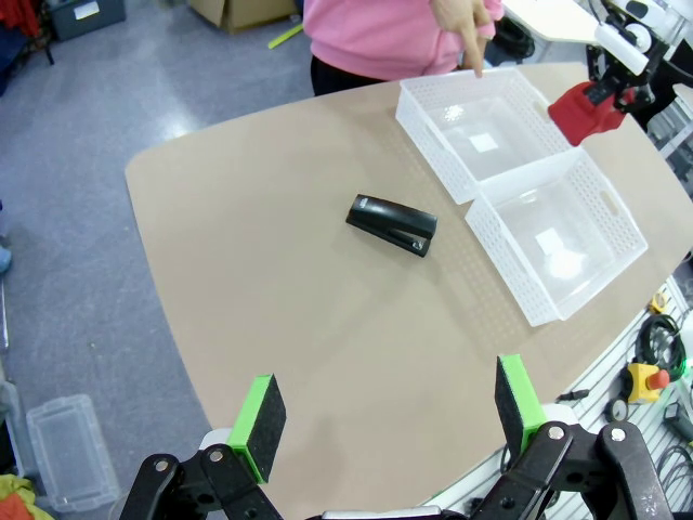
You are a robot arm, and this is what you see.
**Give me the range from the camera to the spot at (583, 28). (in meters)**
1.052 m

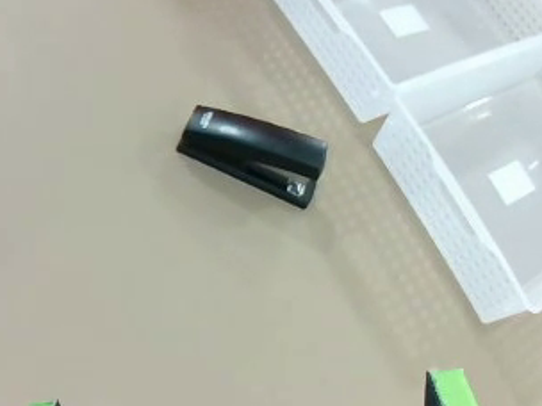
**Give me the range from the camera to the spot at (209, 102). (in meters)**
0.562 m

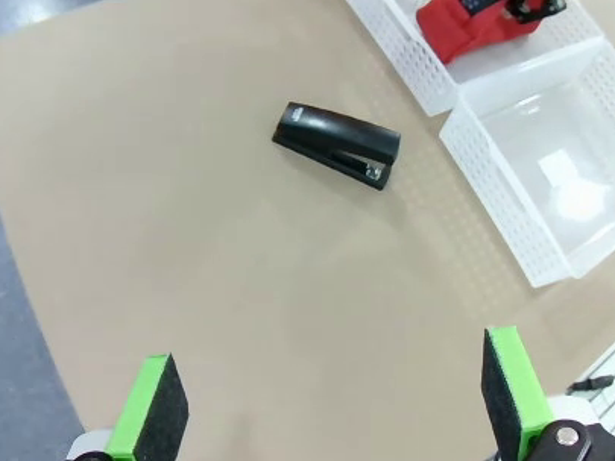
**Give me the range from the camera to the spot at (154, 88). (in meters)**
0.522 m

